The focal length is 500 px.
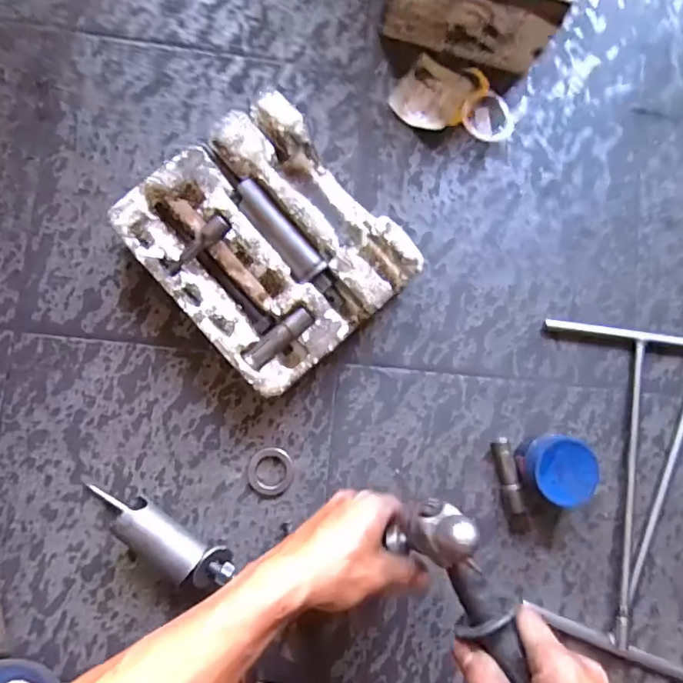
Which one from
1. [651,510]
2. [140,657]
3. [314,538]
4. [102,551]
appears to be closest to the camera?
[140,657]

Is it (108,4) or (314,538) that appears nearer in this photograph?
(314,538)

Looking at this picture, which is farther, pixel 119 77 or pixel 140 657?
pixel 119 77

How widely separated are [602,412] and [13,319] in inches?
22.63

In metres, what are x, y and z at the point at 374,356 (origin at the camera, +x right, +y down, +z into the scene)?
(0.033, 0.015, 0.492)

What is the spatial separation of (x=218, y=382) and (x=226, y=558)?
0.157m

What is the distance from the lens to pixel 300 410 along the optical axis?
48.0 cm

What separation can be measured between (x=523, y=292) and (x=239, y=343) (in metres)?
0.288

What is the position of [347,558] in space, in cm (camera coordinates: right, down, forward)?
(0.4, 15.6, 36.4)

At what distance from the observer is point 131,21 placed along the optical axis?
500 millimetres

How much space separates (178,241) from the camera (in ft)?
1.510

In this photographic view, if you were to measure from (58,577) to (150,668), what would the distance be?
20.3 centimetres

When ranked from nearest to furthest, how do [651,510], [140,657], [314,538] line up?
[140,657]
[314,538]
[651,510]

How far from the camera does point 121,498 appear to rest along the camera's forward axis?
45.8 centimetres

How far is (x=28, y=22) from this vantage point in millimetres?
494

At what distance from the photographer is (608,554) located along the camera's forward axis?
49.3cm

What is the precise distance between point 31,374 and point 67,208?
159mm

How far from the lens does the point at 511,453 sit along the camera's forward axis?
19.28 inches

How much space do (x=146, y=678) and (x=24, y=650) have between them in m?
0.222

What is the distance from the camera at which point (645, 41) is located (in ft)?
1.823

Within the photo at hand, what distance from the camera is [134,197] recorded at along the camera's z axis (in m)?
0.434

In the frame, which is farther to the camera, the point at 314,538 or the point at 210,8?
the point at 210,8

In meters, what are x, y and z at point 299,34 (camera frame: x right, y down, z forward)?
(-0.043, -0.313, 0.515)
